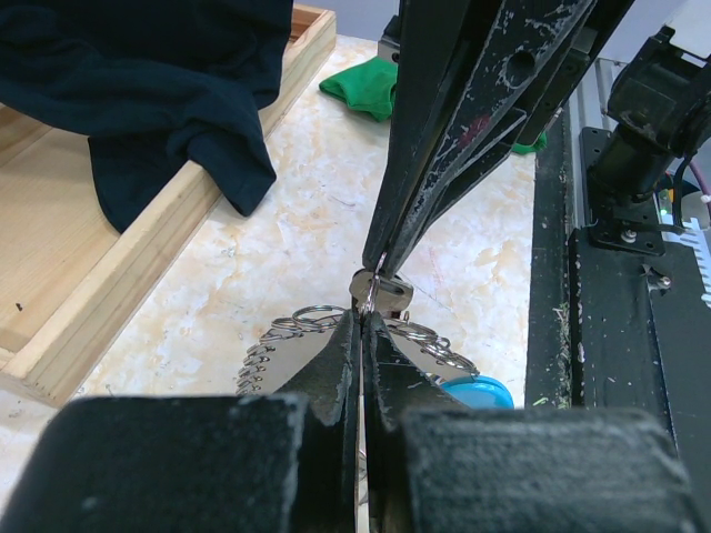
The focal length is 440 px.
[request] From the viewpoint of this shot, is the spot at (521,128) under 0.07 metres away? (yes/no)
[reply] no
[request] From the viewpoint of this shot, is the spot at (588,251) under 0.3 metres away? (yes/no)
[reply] no
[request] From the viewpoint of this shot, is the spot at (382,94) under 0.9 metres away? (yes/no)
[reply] yes
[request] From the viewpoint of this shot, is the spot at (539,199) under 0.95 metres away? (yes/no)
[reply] yes
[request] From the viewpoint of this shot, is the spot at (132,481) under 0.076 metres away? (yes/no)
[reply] yes
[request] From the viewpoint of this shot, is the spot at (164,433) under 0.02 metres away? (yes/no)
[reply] no
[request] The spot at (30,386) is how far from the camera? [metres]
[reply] 0.260 metres
